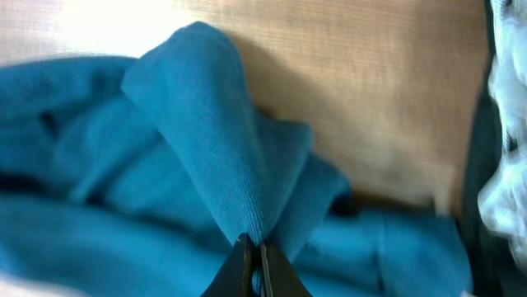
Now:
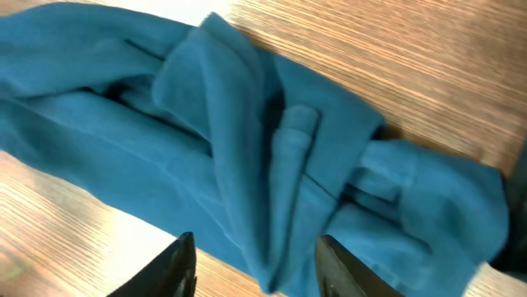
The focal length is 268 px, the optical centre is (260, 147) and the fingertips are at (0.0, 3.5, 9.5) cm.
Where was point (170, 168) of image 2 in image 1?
[162, 264]
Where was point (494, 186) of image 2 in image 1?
[451, 235]
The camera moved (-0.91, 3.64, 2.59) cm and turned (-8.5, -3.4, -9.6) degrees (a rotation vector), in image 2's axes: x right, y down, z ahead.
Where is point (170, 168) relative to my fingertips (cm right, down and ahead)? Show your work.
Same point in image 1: (162, 264)
Lens distortion: small
Without the rotation = (162, 264) rotated by (8.5, 3.4, 9.6) degrees = (170, 202)
Parallax in y = 202 - 168 = 34 px
Pixels from centre = 202 - 147 = 55 px
Depth = (focal length * move down - pixels from centre * move ahead) / parallax = (268 * 3.64 - 55 * 2.59) / 34 = (975.52 - 142.45) / 34 = 833.07 / 34 = 24.5 cm
Right of the camera = (x - centre x) * depth / focal length = (170 - 260) * 24.5 / 268 = -8.2 cm
Down from the camera = (y - centre y) * depth / focal length = (168 - 147) * 24.5 / 268 = 1.9 cm
From the fingertips = (right, down, depth) - fingertips = (-8.2, 1.9, 24.5) - (0.0, 3.5, 9.5) = (-8.2, -1.6, 15.0) cm
Between the fingers? no
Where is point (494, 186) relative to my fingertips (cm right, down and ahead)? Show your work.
Same point in image 1: (451, 235)
Lens distortion: small
Without the rotation = (451, 235) rotated by (8.5, 3.4, 9.6) degrees = (452, 227)
Parallax in x = 452 - 494 = -42 px
Pixels from centre = 452 - 260 = 192 px
Depth = (focal length * move right - pixels from centre * move ahead) / parallax = (268 * (-0.91) - 192 * 2.59) / (-42) = (-243.88 - 497.28) / (-42) = -741.16 / (-42) = 17.6 cm
Right of the camera ~ 15.6 cm
Down from the camera ~ 2.6 cm
From the fingertips = (right, down, depth) - fingertips = (15.6, 2.6, 17.6) - (0.0, 3.5, 9.5) = (15.6, -0.9, 8.1) cm
Between the fingers? no
